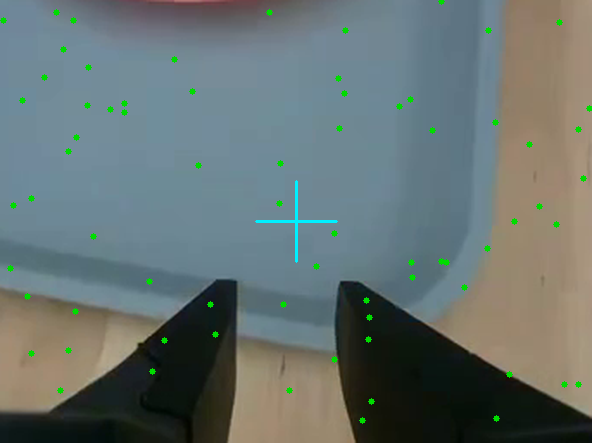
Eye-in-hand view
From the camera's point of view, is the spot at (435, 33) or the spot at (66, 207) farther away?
the spot at (435, 33)
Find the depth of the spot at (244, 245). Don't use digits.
twenty-six centimetres
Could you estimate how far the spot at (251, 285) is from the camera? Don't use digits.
twenty-five centimetres
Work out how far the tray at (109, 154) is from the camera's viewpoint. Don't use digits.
twenty-six centimetres
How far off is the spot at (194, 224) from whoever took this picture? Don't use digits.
twenty-six centimetres
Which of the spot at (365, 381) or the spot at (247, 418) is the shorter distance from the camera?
the spot at (365, 381)
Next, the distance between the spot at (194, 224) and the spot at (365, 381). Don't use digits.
eighteen centimetres
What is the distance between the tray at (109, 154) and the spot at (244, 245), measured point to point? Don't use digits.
eight centimetres
